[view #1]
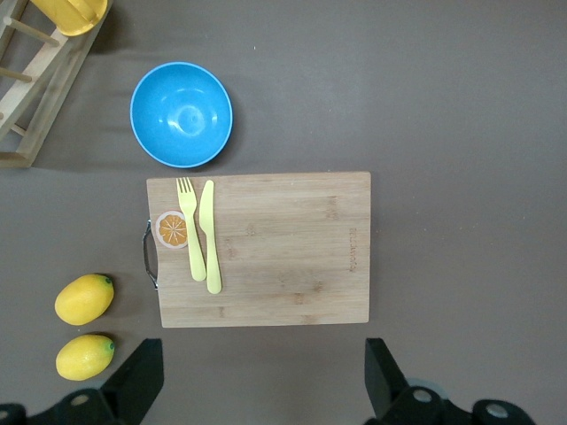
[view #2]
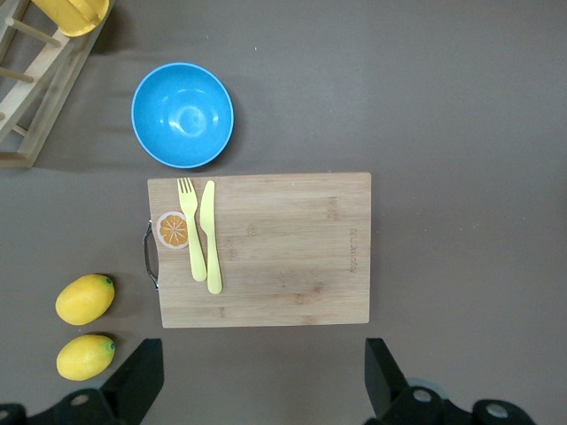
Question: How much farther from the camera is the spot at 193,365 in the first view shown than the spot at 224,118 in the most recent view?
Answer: 94 mm.

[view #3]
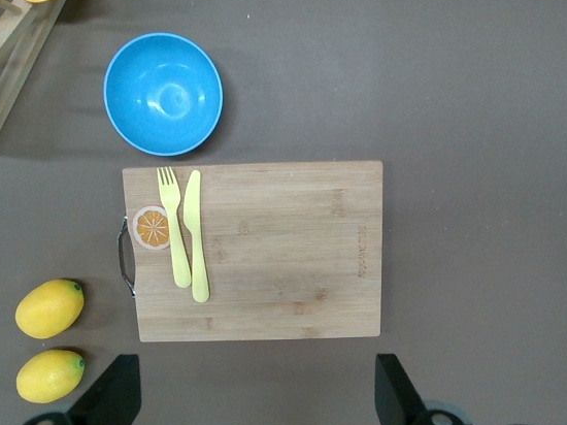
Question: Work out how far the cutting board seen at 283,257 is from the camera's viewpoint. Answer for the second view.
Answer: 524 mm.

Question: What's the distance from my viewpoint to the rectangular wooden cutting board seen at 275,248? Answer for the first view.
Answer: 521 mm.

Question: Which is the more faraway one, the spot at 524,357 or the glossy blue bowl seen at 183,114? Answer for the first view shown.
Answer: The spot at 524,357.

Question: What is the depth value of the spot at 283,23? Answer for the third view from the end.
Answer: 478 mm.

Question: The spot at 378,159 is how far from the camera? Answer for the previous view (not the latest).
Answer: 511 mm.

